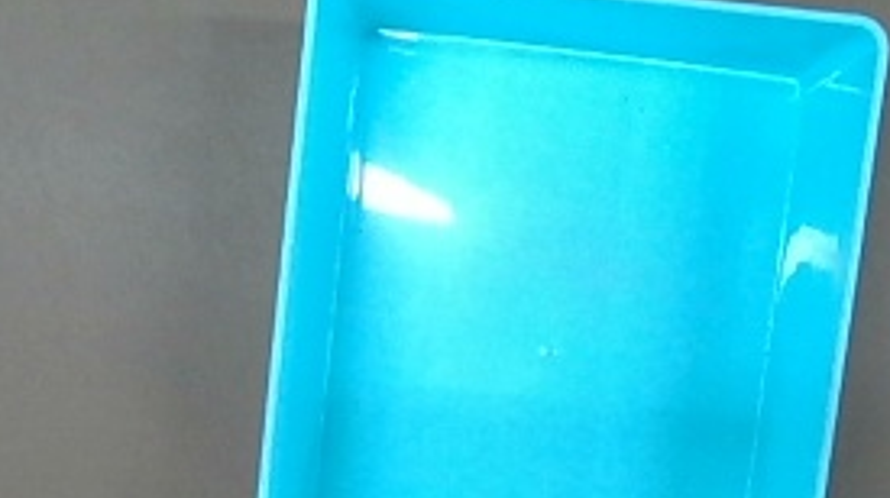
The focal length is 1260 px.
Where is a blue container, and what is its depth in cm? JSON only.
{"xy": [571, 257], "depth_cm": 62.7}
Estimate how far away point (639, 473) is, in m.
0.640
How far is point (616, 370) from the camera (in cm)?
63.4
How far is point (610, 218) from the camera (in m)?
0.625
